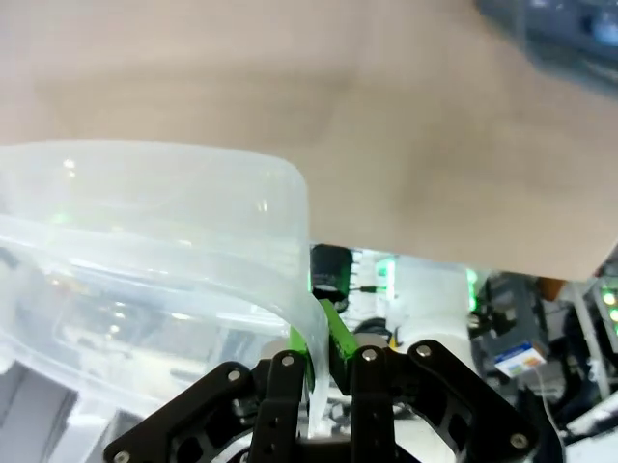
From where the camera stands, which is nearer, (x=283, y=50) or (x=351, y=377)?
(x=351, y=377)

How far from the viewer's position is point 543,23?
0.414 ft

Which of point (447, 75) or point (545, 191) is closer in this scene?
point (447, 75)

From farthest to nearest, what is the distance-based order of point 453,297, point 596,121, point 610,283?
point 610,283, point 453,297, point 596,121

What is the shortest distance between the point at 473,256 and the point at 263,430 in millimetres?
372

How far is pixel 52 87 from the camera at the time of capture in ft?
1.040

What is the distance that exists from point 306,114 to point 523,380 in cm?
219.4

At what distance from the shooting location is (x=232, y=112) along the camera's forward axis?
319 mm

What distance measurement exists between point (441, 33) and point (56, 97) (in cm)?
43.2

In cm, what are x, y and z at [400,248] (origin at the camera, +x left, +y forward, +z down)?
(-10.1, 39.9, 1.2)

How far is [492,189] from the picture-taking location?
327mm

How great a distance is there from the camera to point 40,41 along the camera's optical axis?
27.6 cm

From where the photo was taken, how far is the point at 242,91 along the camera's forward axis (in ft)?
0.991

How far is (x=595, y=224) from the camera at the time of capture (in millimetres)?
329

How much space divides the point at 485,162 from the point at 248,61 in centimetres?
24.2

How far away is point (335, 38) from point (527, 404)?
2.265m

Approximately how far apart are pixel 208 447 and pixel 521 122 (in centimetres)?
33.9

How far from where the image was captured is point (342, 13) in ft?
0.799

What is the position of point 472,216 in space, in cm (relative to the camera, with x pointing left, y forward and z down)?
(-17.3, 35.4, -2.4)

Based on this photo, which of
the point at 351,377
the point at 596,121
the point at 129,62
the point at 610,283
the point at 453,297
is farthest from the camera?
the point at 610,283

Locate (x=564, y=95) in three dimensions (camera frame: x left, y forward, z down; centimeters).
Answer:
(-23.1, 24.5, -13.1)

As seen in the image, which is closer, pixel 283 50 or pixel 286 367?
pixel 286 367

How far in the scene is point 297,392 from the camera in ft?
0.313
